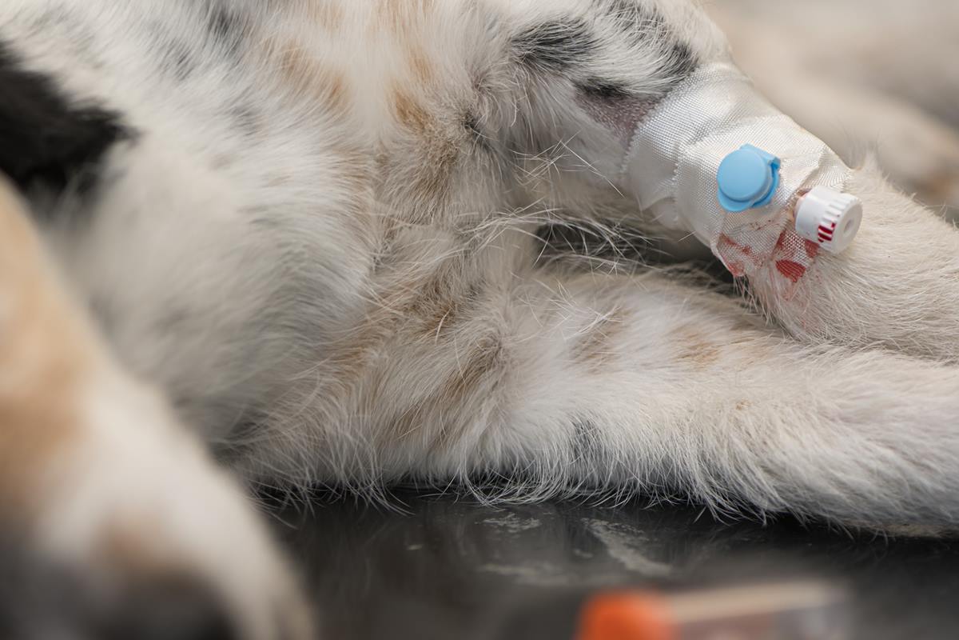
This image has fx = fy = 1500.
> If I'm looking through this camera, how far away is the blue catheter port cap seen at x=747, y=178? Use a full sentence.
The distance between the lens and the blue catheter port cap seen at x=747, y=178 is 0.223 meters.
> How far from the blue catheter port cap seen at x=747, y=178 is the white luer cap seen at x=829, y=218? Use a full sentence.
The vector from the white luer cap seen at x=829, y=218 to the blue catheter port cap seen at x=747, y=178 has a length of 0.013 meters.
> From the camera, how far is the bandage wrap on leg? Use a full sentence.
The camera sees the bandage wrap on leg at a depth of 0.232 meters.
